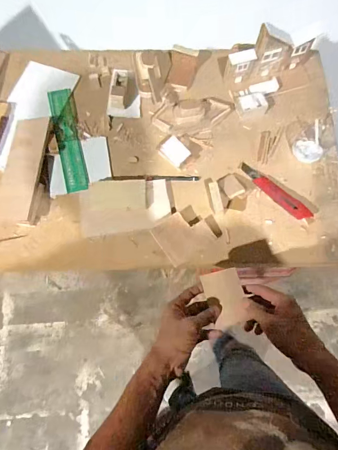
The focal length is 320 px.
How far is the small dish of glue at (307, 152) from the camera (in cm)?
69.9
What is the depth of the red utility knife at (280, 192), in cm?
66.7
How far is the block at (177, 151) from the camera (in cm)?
66.8
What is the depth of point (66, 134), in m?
0.686
